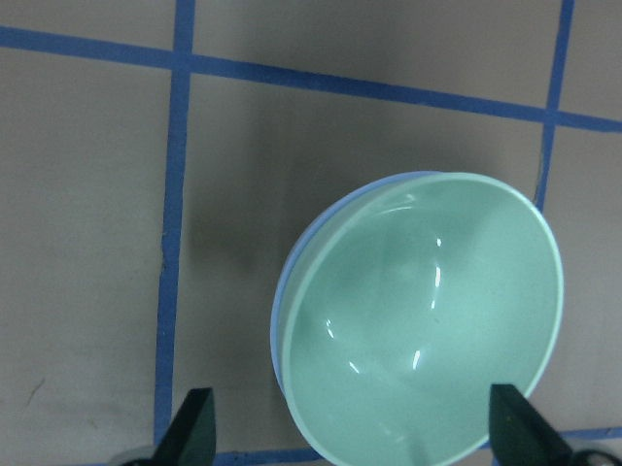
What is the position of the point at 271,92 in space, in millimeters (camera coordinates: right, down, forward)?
(-24, -81, 257)

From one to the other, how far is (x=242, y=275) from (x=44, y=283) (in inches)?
4.17

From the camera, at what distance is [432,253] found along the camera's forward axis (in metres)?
0.274

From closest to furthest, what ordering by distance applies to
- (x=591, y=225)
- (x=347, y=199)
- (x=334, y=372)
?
(x=347, y=199) < (x=334, y=372) < (x=591, y=225)

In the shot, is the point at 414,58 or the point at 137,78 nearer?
the point at 137,78

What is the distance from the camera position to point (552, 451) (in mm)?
109

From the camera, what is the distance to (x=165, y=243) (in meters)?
0.254

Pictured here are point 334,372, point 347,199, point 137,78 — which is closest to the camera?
point 347,199

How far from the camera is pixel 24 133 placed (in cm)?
23.0

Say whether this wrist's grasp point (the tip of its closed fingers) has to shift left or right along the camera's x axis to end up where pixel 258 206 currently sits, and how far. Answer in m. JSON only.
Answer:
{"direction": "left", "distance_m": 0.045}

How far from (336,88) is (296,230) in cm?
8.7

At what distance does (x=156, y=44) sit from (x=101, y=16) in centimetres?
2.9

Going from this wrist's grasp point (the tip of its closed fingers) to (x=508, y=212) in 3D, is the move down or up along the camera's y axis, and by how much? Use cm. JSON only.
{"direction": "up", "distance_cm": 6.9}

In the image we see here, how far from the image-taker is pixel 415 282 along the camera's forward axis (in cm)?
28.0

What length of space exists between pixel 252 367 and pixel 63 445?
114 millimetres

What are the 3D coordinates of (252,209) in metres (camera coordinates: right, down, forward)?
(-0.036, -0.015, 0.263)

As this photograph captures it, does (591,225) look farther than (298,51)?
Yes

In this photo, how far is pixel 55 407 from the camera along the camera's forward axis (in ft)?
0.831

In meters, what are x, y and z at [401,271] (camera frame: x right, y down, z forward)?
(0.054, 0.022, 0.277)

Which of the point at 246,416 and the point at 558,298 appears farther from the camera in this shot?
the point at 246,416

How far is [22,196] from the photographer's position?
0.234 meters

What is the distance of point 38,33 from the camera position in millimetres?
225

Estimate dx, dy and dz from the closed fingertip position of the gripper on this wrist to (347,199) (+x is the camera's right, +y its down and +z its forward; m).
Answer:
(0.004, -0.074, 0.057)

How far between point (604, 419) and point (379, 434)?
22.9 centimetres

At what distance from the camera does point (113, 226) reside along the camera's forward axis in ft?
0.809

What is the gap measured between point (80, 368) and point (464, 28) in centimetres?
30.4

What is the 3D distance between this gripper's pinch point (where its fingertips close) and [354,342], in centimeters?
11.9
